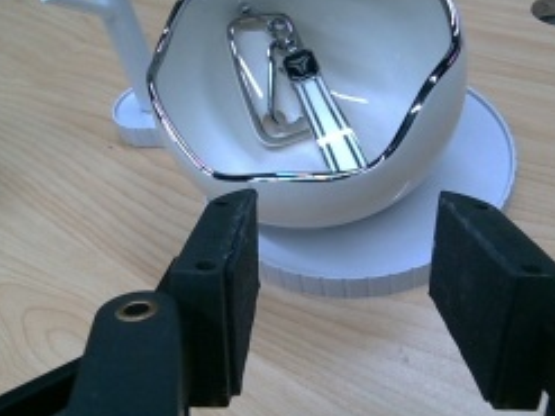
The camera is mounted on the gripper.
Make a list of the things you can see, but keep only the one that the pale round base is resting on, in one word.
Table
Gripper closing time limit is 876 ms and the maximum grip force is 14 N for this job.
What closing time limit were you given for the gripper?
876 ms
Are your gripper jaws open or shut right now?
Open
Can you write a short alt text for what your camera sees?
A robot gripper reaches toward a white bowl with a wavy silver rim that holds a keychain, on a wooden table.
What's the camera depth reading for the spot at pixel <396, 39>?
About 0.24 m.
